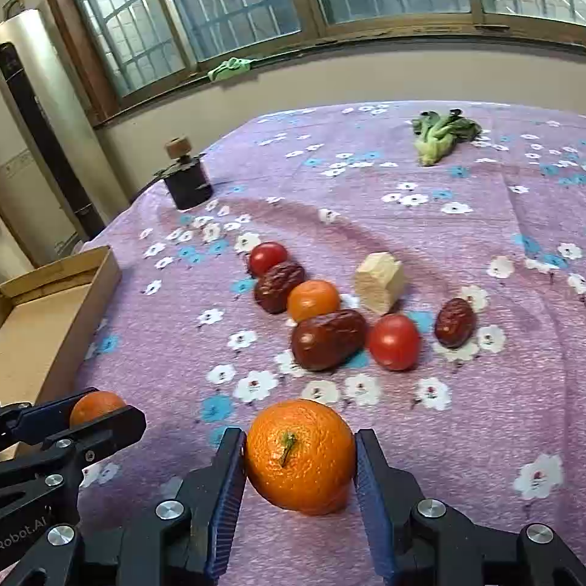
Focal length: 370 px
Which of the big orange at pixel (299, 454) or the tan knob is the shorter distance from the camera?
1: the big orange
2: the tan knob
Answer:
1
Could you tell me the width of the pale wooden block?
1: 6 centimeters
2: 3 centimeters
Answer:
2
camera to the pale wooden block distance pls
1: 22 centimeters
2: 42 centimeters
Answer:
1
